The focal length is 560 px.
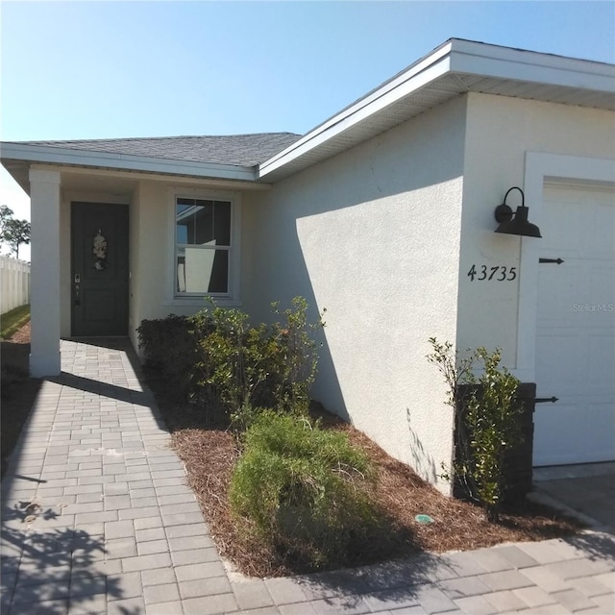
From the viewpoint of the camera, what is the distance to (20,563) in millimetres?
3018

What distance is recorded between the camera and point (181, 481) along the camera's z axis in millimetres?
4281

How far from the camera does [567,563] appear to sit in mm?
3262

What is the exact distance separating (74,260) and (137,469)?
7148 mm

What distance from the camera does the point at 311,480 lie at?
126 inches

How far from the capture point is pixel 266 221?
8625 mm

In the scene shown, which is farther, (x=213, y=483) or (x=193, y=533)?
(x=213, y=483)

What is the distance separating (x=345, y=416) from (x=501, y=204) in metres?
2.85

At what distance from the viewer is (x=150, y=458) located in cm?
475

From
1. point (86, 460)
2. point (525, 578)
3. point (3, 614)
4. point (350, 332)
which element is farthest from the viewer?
point (350, 332)

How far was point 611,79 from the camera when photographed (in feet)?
12.8

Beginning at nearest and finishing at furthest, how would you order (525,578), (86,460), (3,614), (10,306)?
(3,614)
(525,578)
(86,460)
(10,306)

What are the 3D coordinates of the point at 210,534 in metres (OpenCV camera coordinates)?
(-0.59, 1.40, 3.44)

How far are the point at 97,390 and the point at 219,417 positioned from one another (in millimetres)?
1920

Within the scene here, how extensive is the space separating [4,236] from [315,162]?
3625 centimetres

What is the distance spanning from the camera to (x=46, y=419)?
5.68 m

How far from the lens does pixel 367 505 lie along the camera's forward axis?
3336 mm

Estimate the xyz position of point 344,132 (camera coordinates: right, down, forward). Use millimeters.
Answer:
(349, -1654, 5281)

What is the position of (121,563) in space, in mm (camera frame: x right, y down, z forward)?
(-1017, 1401, 3064)

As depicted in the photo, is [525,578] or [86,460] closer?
[525,578]

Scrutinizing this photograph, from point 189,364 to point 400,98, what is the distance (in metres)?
3.74

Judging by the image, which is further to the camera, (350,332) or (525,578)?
(350,332)

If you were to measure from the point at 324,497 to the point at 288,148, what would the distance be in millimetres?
4662
